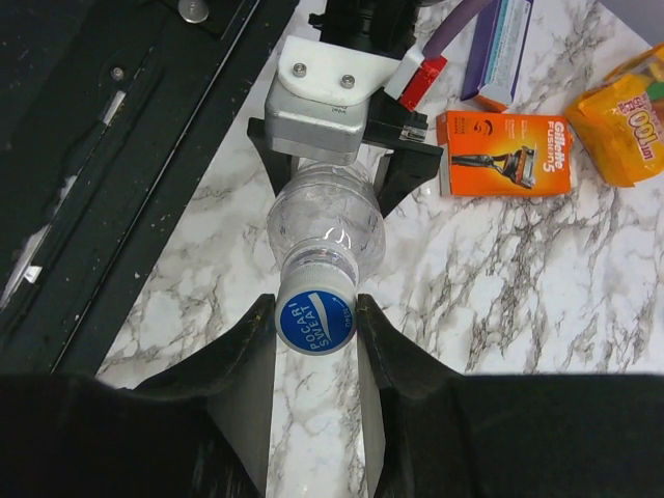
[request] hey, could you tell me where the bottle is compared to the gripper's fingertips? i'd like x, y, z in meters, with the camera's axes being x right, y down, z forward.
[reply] 0.002, -0.030, 0.032
